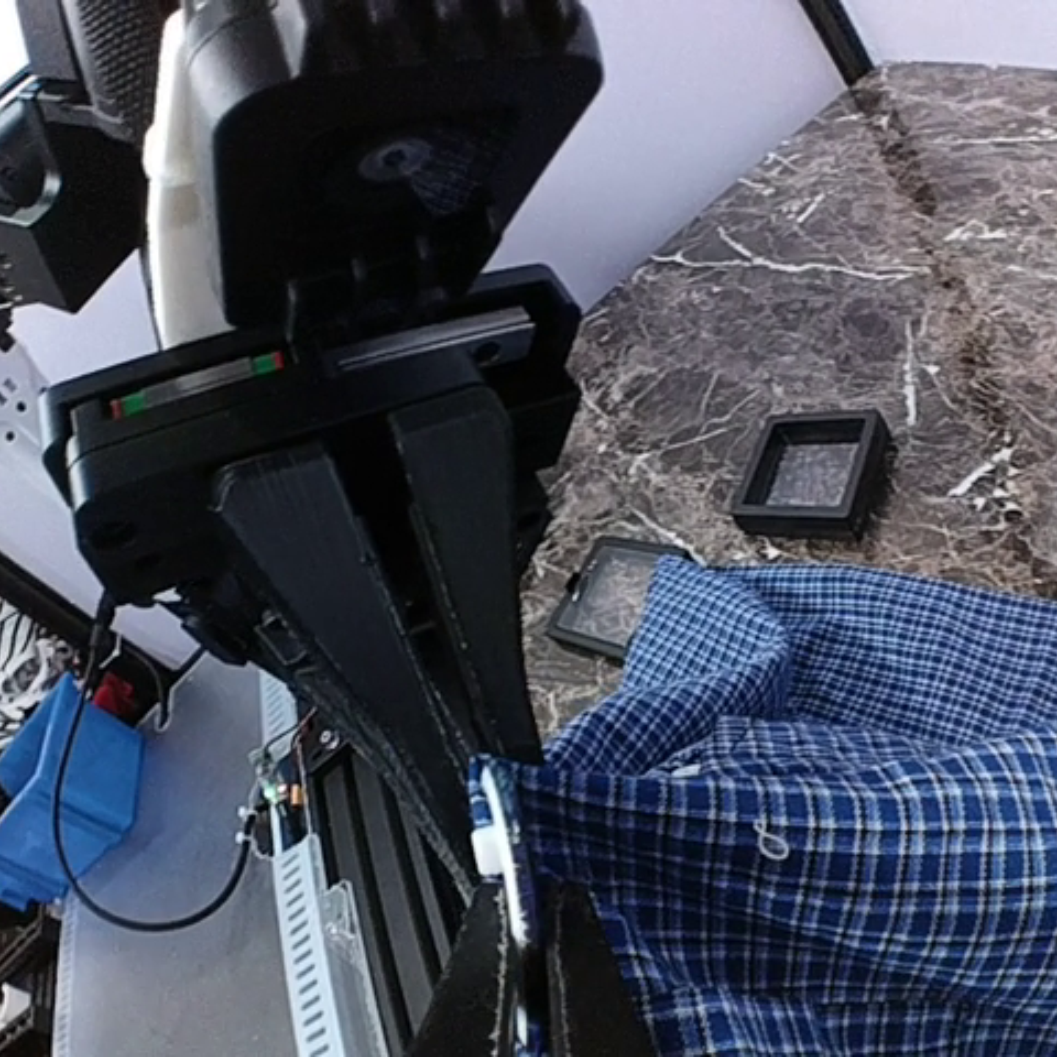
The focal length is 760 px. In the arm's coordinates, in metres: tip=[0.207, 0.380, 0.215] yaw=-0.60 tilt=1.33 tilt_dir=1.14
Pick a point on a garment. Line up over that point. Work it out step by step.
Garment: pixel (917, 732)
Going straight down, the gripper lands at: (864, 1031)
Error right in the picture ≈ 0.047 m
Error up in the picture ≈ 0.107 m
Picture right, in the arm's axes = (cos(yaw), sin(yaw)) = (cos(-0.60), sin(-0.60)) = (0.825, -0.565)
Picture up, in the arm's axes = (-sin(yaw), cos(yaw)) = (0.565, 0.825)
Move = error right * picture right + error up * picture up = 0.047 * (0.825, -0.565) + 0.107 * (0.565, 0.825) = (0.099, 0.062) m
Goal = tip + move = (0.207, 0.380) + (0.099, 0.062) = (0.306, 0.442) m
Distance to move = sqrt(0.099^2 + 0.062^2) = 0.117 m
Lined up before moving (within 0.02 m)? 0.117 >= 0.02, so no
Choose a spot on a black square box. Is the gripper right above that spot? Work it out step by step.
Black square box: pixel (813, 483)
Going straight down, the gripper lands at: (864, 1031)
Error right in the picture ≈ 0.044 m (as if seen from straight overhead; perspective puts the point's pixel left of the landing spot)
Error up in the picture ≈ 0.258 m
Picture right, in the arm's axes = (cos(yaw), sin(yaw)) = (cos(-0.60), sin(-0.60)) = (0.825, -0.565)
Picture up, in the arm's axes = (-sin(yaw), cos(yaw)) = (0.565, 0.825)
Move = error right * picture right + error up * picture up = 0.044 * (0.825, -0.565) + 0.258 * (0.565, 0.825) = (0.182, 0.188) m
Goal = tip + move = (0.207, 0.380) + (0.182, 0.188) = (0.389, 0.568) m
Distance to move = sqrt(0.182^2 + 0.188^2) = 0.262 m
Lined up (within 0.02 m)? 0.262 >= 0.02, so no
